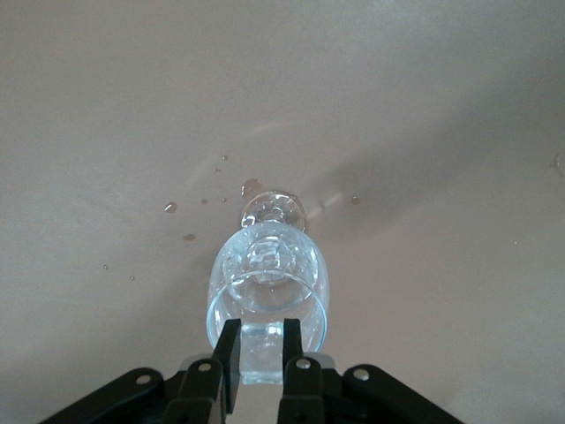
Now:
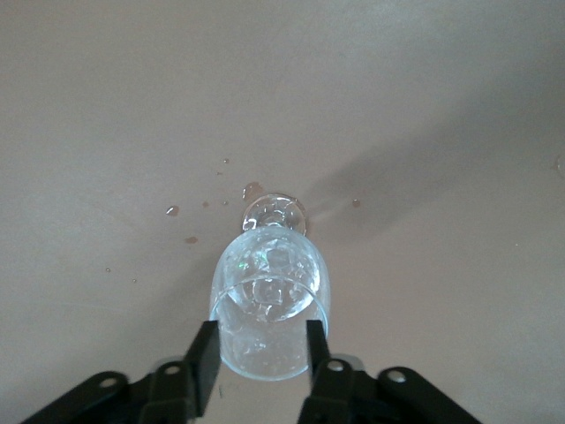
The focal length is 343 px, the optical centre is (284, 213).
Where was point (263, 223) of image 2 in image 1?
[262, 220]
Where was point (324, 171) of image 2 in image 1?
[323, 168]
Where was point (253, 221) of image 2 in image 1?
[252, 218]
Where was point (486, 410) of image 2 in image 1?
[485, 408]
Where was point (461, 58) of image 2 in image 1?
[461, 55]
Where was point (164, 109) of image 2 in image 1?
[163, 105]
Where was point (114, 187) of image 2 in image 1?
[112, 184]
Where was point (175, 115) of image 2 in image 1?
[173, 111]
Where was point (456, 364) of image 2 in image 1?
[455, 362]
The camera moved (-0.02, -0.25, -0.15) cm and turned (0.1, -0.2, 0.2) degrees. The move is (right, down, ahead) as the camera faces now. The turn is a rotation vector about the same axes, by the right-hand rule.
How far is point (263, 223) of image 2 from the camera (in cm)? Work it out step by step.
In image 1: (262, 220)
Lens distortion: small
With the camera's turn undone = (262, 220) rotated by (-0.1, 0.2, -0.2) degrees = (263, 221)
Disparity in y = 221 − 223 = -2 px, too small to triangulate
Estimated depth ≈ 36.5 cm
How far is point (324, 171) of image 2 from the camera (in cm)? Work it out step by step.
In image 1: (323, 168)
Lens distortion: small
With the camera's turn undone = (323, 168) rotated by (-0.1, 0.2, -0.2) degrees = (324, 168)
Disparity in y = 168 − 171 = -3 px, too small to triangulate
Estimated depth ≈ 35.5 cm
